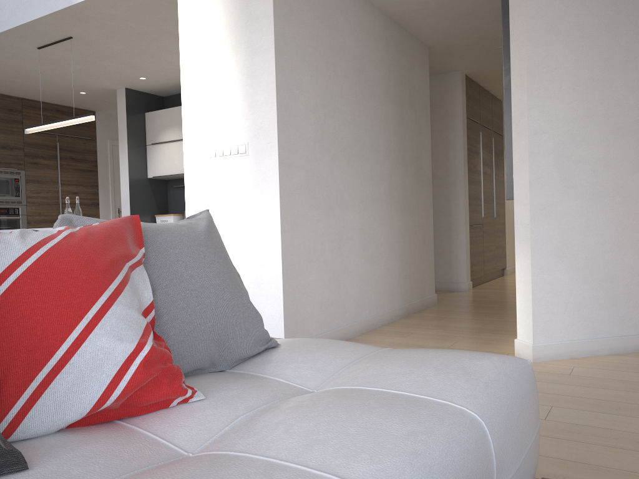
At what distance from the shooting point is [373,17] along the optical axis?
431 centimetres

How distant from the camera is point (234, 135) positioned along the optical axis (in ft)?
11.0

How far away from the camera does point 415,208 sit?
16.4ft

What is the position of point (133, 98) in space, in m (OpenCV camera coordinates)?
(-2.22, -1.68, 6.61)

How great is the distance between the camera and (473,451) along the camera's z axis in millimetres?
1009

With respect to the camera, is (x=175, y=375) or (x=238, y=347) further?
(x=238, y=347)

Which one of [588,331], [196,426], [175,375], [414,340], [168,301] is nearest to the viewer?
[196,426]

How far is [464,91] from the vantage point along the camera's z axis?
20.8 feet

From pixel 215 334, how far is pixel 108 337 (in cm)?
37

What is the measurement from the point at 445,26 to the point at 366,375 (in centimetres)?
423

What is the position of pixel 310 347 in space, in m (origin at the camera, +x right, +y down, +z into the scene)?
(-0.03, 0.31, 1.60)

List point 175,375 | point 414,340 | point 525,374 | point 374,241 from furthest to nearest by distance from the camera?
point 374,241 → point 414,340 → point 525,374 → point 175,375

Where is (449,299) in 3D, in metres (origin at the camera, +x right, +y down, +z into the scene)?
(1.34, 0.62, 5.71)

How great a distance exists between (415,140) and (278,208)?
225cm

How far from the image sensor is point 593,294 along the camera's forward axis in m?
3.17

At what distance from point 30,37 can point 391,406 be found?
4964 mm

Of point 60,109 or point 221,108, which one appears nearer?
point 221,108

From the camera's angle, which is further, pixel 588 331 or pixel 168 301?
pixel 588 331

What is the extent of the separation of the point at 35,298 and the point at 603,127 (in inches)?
123

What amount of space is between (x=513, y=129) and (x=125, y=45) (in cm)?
362

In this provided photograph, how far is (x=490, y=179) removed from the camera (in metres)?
7.28

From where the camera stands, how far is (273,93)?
3196mm

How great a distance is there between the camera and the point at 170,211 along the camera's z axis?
7.03m
